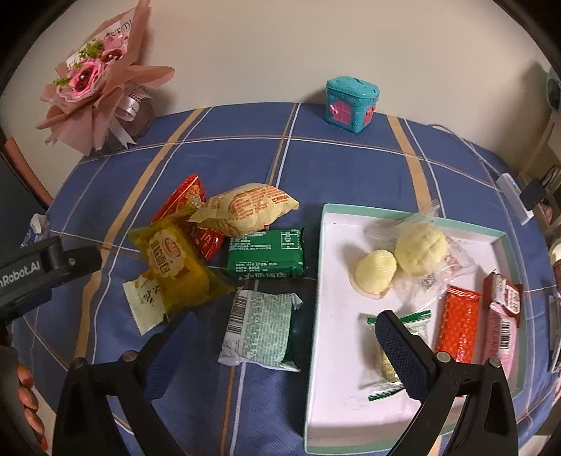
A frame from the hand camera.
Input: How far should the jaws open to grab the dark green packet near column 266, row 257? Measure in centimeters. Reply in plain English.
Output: The real-world width of the dark green packet near column 266, row 257 is close to 4.4 centimeters.
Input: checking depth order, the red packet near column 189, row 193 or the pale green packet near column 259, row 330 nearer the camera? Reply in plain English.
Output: Out of the red packet near column 189, row 193 and the pale green packet near column 259, row 330, closest to the camera is the pale green packet.
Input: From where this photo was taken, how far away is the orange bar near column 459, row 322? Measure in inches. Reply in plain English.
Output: Measured from the camera, the orange bar near column 459, row 322 is 6.2 inches away.
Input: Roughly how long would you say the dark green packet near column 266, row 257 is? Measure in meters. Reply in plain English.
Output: In real life, the dark green packet near column 266, row 257 is about 0.069 meters long.
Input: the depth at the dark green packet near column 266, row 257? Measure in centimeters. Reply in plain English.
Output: The z-distance from the camera to the dark green packet near column 266, row 257 is 19.2 centimeters.
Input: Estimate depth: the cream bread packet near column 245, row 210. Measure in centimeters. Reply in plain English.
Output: In this image, the depth of the cream bread packet near column 245, row 210 is roughly 17.8 centimeters.
